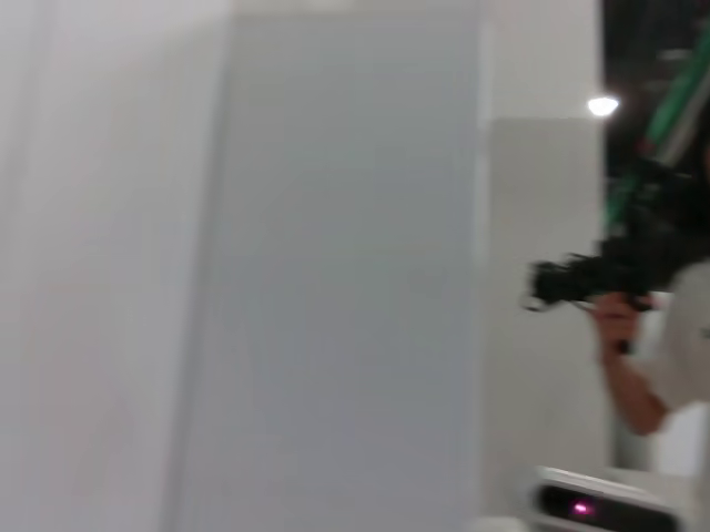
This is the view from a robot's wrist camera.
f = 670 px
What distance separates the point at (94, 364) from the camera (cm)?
approximately 71.3 centimetres

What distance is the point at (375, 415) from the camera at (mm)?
approximately 845 millimetres

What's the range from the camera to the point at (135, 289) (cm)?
approximately 79.2 centimetres

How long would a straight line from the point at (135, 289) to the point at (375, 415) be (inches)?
approximately 12.9 inches

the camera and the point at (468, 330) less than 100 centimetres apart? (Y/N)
Y

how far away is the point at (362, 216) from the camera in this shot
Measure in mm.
approximately 901 millimetres

